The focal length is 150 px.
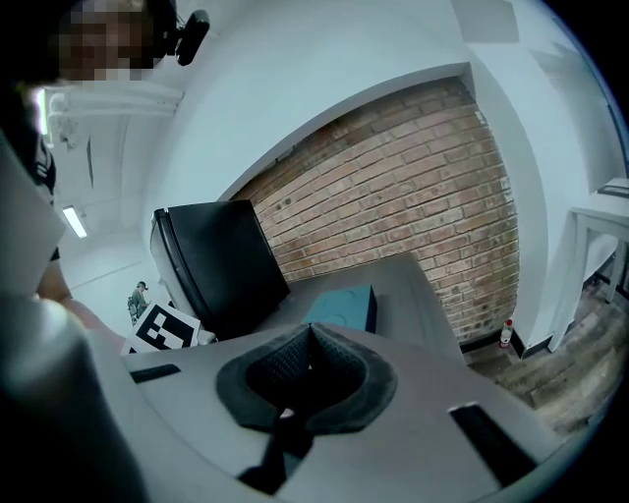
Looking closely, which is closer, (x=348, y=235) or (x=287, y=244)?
(x=348, y=235)

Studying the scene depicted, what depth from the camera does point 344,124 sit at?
55.2cm

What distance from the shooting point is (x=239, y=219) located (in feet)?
1.771

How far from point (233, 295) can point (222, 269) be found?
91mm

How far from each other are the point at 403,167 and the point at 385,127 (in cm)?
19.3

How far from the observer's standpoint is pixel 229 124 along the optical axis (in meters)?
0.644

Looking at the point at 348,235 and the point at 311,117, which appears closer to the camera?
the point at 311,117

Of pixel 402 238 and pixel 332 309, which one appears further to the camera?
pixel 402 238

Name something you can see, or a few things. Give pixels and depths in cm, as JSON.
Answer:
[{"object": "box", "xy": [345, 304], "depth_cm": 31.7}]

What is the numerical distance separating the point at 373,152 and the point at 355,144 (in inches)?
3.56

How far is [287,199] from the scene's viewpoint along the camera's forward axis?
0.776 m

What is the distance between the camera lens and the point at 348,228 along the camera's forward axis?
2.238 ft

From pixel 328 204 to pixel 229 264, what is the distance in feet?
1.641

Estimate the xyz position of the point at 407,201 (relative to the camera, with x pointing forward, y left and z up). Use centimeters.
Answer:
(54.6, -39.5, 19.2)

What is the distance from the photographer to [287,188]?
2.485ft

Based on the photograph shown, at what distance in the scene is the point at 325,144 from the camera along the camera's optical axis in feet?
2.021

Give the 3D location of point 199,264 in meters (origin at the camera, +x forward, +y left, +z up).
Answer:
(0.376, 0.339, -0.051)

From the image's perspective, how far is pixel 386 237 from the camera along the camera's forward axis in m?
0.620
